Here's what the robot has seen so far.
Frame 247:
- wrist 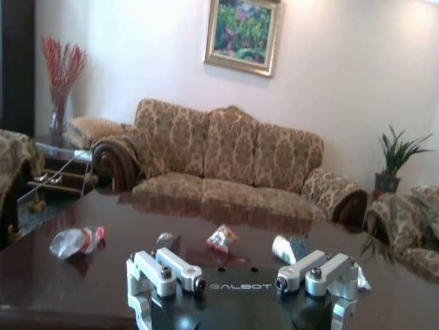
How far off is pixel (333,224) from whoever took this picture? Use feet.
4.8 feet
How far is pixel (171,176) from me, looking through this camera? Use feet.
6.6 feet
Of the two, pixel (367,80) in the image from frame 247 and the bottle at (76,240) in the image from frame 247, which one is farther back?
pixel (367,80) in the image from frame 247
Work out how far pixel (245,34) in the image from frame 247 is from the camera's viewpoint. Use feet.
8.4 feet
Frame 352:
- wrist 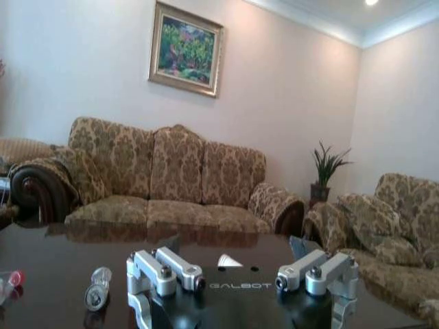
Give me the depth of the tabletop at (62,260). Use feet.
2.8 feet
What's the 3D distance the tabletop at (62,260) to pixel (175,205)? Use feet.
3.9 feet
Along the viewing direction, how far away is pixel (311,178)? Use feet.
10.7 feet
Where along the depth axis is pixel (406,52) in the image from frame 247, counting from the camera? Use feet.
9.1 feet
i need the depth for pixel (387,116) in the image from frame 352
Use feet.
9.7 feet
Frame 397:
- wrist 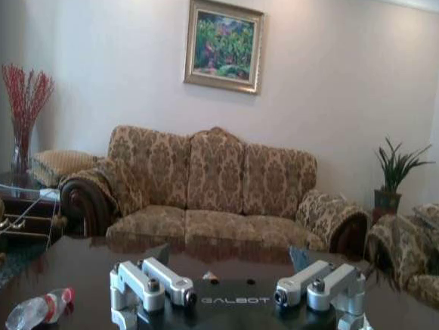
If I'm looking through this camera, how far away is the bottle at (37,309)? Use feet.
2.1 feet
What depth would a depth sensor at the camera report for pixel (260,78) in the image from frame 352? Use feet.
9.6 feet
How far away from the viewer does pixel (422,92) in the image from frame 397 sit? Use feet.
9.8 feet
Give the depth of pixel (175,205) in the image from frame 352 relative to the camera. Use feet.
6.7 feet
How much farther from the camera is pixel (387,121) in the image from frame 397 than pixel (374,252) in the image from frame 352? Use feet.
4.2 feet
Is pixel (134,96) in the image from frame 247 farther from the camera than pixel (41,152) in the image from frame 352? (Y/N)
Y
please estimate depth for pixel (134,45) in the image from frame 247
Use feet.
8.2 feet
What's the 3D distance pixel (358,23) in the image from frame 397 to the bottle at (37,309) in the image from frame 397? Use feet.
11.1 feet
